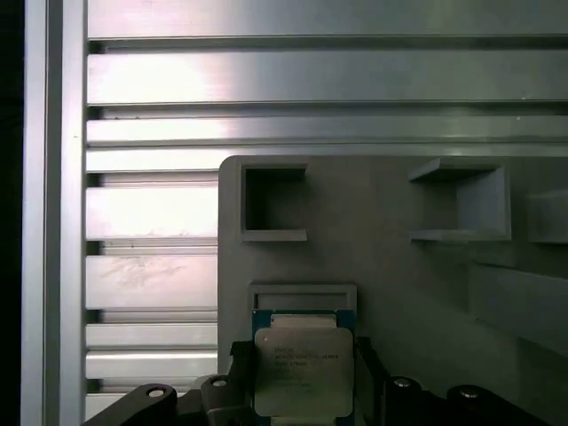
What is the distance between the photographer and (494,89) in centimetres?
20.9

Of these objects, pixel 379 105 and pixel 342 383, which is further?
pixel 379 105

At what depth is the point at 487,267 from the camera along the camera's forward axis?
0.610ft

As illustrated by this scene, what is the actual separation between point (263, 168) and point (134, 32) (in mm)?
126

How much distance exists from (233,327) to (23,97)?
0.612 ft

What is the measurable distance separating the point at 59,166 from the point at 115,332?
104 mm

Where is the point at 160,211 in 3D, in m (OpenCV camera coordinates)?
(-0.071, -0.003, 0.206)

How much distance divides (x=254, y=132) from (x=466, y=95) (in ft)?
0.422

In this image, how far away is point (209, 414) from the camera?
93 mm

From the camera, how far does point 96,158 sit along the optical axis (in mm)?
207

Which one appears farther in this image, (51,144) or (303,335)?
(51,144)

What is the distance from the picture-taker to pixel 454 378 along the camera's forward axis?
19.6cm

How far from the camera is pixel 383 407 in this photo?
107 mm

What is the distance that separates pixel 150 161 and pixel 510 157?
209 mm

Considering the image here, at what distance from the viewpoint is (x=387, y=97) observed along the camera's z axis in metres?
0.208

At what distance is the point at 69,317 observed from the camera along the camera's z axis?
203mm

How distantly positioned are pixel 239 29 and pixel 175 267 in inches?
5.76

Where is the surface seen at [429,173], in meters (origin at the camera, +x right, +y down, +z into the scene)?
(0.073, -0.021, 0.174)

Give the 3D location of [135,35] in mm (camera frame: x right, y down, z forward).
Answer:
(-88, -109, 210)

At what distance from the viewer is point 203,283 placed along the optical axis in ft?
0.670

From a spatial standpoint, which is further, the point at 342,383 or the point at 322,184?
the point at 322,184
